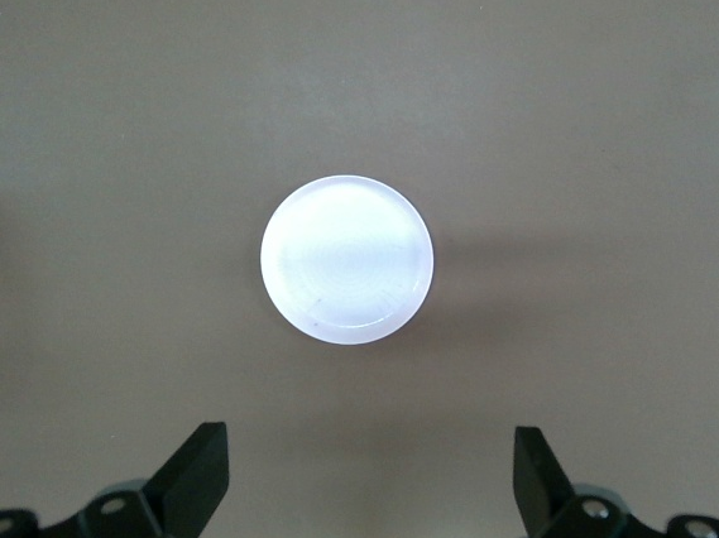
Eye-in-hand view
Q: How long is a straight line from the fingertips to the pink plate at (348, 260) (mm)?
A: 386 mm
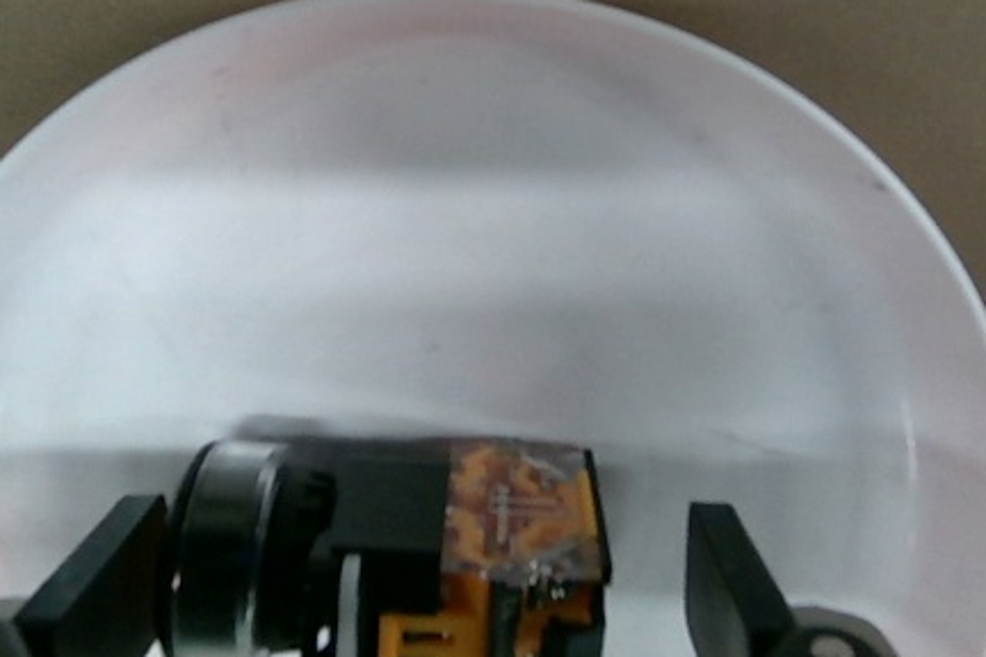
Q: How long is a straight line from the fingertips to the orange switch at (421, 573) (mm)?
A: 39 mm
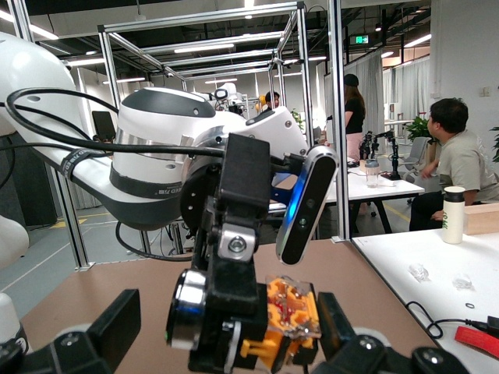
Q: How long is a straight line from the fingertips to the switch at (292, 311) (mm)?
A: 37 mm
